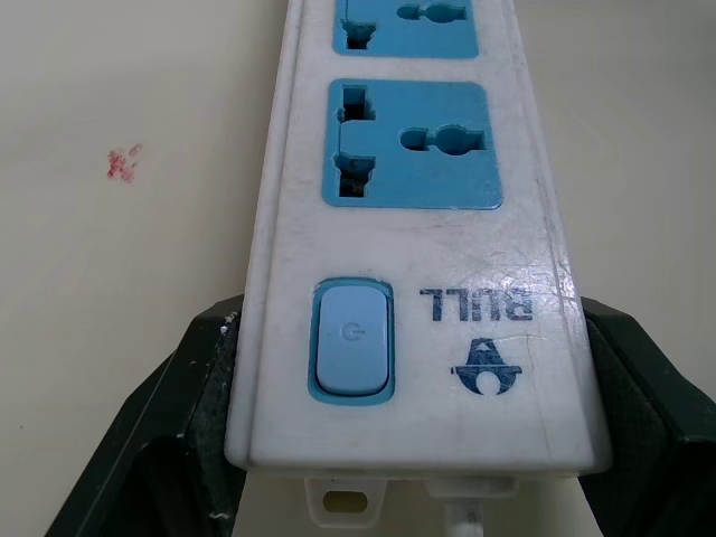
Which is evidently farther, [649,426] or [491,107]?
[491,107]

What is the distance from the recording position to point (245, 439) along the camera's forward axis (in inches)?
2.57

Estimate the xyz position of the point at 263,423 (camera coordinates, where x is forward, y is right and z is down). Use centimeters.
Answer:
(6.6, -1.4, 2.3)

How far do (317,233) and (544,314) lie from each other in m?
0.041

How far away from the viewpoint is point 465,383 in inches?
2.70

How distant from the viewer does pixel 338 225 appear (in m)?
0.080

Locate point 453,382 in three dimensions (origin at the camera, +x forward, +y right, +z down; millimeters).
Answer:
(69, 15, 17)

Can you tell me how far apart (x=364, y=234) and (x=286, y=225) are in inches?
0.56

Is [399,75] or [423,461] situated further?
[399,75]

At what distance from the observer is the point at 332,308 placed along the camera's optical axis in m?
0.073

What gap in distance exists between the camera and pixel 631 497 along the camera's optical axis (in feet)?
0.208

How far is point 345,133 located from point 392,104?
1.3 cm

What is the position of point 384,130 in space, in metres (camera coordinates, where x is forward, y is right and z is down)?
(0.090, 0.005, -0.029)

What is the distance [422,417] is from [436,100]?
0.065 m

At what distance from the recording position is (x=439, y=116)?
9.2 cm

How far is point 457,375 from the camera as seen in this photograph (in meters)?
0.069

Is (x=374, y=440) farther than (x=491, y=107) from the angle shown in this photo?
No

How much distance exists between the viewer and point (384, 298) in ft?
0.242

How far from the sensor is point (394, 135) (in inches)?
3.53

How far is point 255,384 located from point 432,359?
1.11 inches

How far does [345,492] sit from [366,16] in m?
0.107
